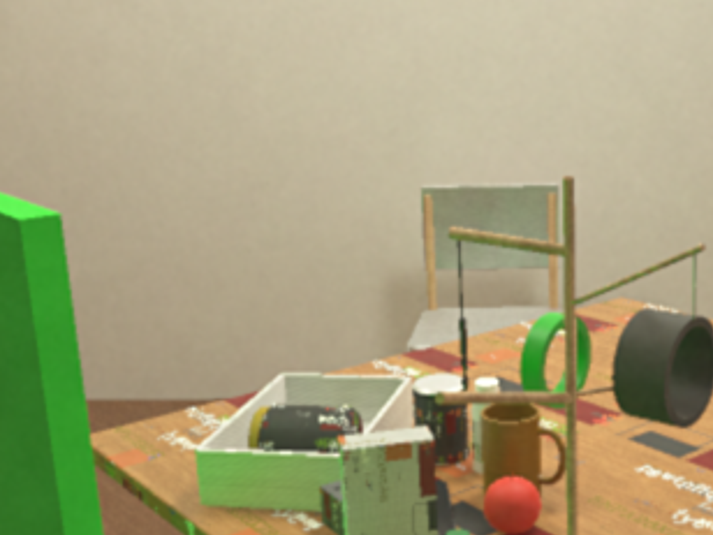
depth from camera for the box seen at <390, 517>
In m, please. 1.10
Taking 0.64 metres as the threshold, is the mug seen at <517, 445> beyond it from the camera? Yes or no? yes
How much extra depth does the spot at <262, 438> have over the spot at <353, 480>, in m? 0.36
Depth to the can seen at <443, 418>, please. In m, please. 1.44
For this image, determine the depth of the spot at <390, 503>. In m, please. 1.10
